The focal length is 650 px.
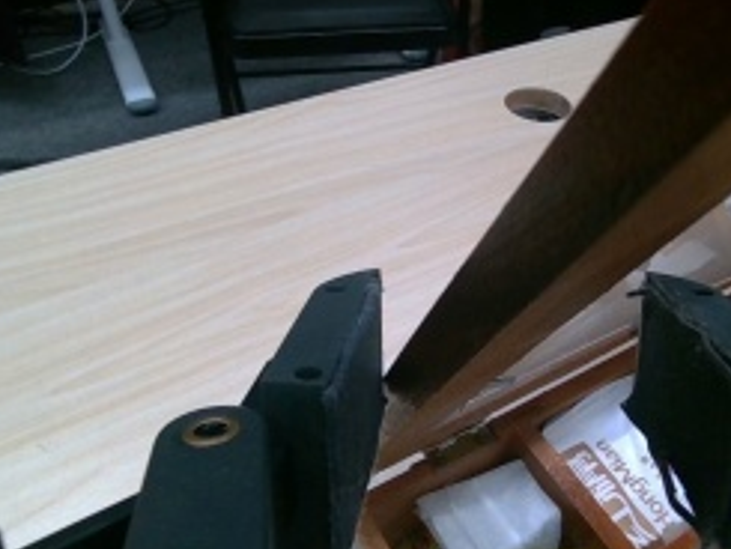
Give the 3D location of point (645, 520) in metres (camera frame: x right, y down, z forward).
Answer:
(0.093, 0.082, 0.203)

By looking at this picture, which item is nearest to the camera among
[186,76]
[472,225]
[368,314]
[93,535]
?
[93,535]

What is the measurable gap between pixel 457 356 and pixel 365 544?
0.411ft

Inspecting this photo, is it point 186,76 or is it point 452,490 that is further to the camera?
point 186,76

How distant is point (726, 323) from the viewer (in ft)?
0.261

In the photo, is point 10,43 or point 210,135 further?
point 10,43

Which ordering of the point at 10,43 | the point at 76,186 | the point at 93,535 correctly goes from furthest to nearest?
the point at 10,43 → the point at 76,186 → the point at 93,535

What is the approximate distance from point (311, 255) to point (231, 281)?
43 mm

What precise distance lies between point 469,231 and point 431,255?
0.102ft

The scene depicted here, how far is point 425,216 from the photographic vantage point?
376 mm

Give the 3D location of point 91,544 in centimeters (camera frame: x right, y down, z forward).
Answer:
(-2.7, 2.7, 6.8)

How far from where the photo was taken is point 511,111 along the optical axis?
0.461 m

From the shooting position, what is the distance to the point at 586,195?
0.175 ft

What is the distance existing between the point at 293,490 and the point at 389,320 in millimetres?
242

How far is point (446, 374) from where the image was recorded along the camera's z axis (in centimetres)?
8.9

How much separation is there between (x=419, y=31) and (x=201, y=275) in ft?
2.821

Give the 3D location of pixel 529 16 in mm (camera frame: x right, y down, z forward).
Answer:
(420, -659, 1625)

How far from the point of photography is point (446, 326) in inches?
3.28

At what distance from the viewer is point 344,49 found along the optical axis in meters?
1.091

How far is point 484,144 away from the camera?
1.414 ft

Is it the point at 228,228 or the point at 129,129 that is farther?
the point at 129,129

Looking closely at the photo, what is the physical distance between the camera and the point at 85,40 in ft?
5.893
